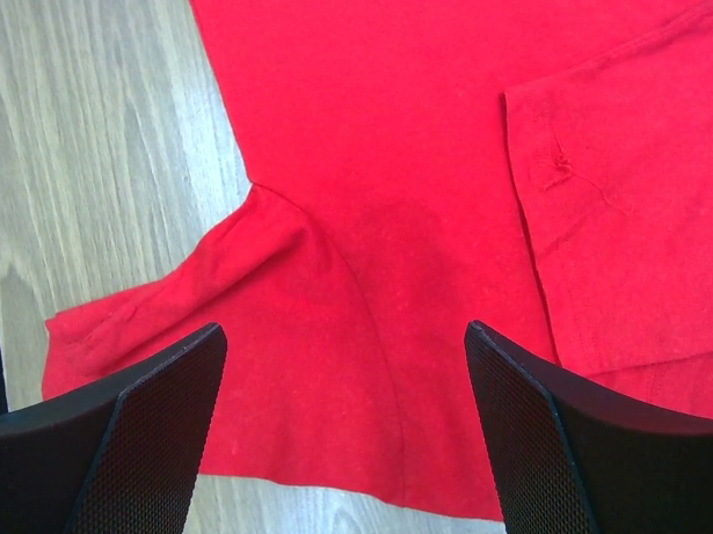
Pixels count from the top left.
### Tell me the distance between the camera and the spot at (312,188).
0.263 m

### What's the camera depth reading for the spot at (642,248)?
0.238 m

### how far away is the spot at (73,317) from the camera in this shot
0.265 m

